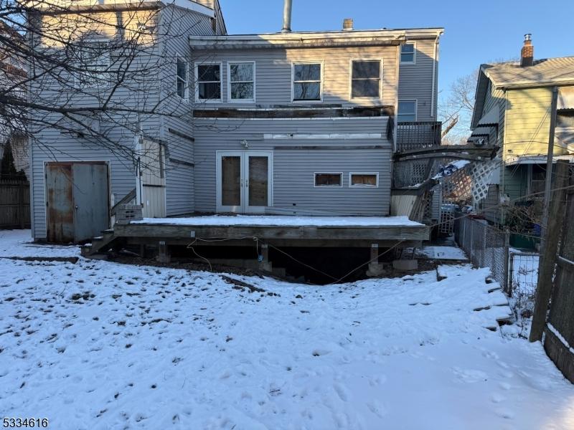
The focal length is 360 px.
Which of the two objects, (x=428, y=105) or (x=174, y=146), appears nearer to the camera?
(x=174, y=146)

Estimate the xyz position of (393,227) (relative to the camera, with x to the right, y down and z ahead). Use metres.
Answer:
(2.23, 0.26, 7.48)

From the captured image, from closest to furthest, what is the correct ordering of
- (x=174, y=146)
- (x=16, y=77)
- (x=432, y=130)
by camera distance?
(x=16, y=77), (x=174, y=146), (x=432, y=130)

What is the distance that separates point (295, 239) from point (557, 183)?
16.9ft

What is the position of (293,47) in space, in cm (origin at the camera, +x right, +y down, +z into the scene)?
(20, -502, 1069)

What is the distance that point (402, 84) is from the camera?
48.4 feet

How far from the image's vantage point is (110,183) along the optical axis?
32.9 ft

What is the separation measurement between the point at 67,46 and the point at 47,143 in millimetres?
6891

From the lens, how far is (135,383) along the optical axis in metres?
3.22

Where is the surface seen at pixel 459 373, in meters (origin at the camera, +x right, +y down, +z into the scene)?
(1.50, 1.39, 3.11)

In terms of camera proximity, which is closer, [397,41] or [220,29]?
[397,41]

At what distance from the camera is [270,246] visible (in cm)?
830

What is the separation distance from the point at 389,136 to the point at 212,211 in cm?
589

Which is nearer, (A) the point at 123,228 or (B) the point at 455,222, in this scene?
(A) the point at 123,228

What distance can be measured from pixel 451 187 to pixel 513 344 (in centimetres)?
743

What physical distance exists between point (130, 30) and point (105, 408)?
395cm

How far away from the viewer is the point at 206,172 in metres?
11.3

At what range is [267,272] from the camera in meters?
7.99

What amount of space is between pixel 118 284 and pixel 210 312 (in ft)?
6.76

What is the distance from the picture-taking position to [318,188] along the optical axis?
11.0m

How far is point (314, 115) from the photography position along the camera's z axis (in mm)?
10781

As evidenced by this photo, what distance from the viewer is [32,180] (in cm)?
1016

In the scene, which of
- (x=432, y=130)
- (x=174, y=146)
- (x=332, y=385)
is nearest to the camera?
(x=332, y=385)
